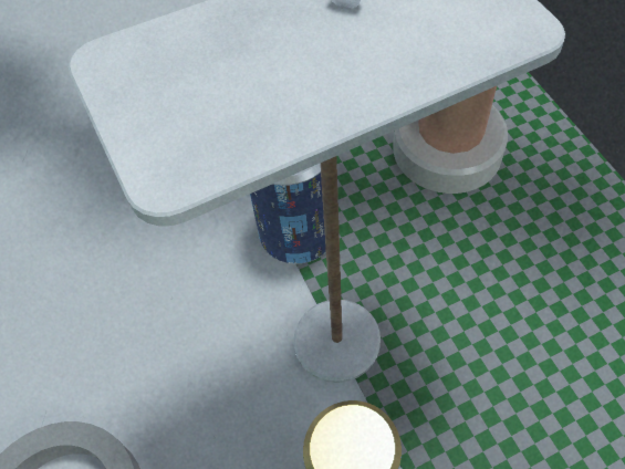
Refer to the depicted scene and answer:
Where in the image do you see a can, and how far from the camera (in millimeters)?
[352, 466], 359 millimeters

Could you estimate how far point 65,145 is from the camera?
2.159ft

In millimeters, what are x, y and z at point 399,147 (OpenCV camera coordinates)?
(78, -77, 596)

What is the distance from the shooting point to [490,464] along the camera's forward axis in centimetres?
48.1

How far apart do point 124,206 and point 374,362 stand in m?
0.265

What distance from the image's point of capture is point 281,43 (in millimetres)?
274

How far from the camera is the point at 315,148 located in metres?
0.244

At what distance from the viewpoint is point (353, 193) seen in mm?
610

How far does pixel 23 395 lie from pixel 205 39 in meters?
0.367

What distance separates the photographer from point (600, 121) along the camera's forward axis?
171.0 centimetres

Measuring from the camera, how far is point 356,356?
520 mm

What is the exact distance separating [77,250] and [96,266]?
0.024m

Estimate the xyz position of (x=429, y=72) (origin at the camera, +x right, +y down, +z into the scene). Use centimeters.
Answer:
(4.6, -6.4, 26.2)

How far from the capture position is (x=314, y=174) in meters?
0.475
